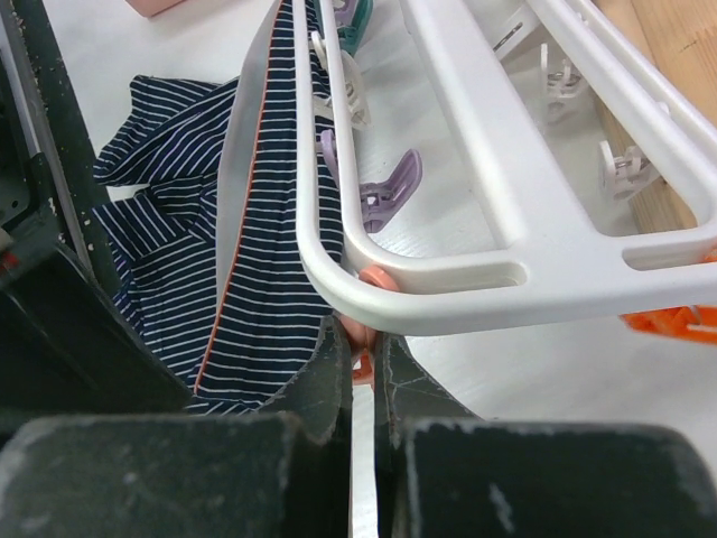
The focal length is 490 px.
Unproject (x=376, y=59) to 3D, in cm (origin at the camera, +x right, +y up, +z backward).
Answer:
(1.3, 14.3, -33.1)

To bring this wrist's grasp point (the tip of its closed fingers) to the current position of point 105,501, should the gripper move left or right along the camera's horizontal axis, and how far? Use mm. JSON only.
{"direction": "left", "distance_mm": 19}

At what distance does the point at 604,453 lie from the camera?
0.032 metres

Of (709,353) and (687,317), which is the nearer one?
(687,317)

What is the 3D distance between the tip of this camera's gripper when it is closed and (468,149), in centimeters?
6.5

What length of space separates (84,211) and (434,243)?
276 mm

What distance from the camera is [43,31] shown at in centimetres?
44.6

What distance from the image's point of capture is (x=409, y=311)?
0.371 feet

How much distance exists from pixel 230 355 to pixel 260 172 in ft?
0.364

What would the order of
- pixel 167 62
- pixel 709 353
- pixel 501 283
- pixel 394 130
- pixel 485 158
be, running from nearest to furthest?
pixel 501 283 → pixel 485 158 → pixel 709 353 → pixel 394 130 → pixel 167 62

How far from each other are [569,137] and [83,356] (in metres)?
0.268

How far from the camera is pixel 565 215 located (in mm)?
131

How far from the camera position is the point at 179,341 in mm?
313

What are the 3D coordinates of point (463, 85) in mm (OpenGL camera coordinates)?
(36, 63, -166)

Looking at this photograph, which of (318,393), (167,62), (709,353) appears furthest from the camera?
(167,62)

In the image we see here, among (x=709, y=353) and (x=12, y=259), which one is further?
(x=709, y=353)

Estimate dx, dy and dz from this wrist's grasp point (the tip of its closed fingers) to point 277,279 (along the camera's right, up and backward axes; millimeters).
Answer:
(-50, 11, -136)

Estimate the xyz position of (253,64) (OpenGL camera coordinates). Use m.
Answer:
(-0.070, 0.137, -0.326)

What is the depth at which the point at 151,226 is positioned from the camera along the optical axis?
0.346 m

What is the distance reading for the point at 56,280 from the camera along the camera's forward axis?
0.173 meters

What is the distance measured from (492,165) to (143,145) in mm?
300

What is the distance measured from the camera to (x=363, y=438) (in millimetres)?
83

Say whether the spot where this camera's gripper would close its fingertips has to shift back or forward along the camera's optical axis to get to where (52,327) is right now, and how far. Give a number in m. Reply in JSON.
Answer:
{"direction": "forward", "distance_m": 0.019}

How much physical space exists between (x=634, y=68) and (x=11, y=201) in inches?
17.12

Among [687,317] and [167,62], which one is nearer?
[687,317]

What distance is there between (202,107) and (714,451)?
1.233ft

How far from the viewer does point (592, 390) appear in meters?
0.245
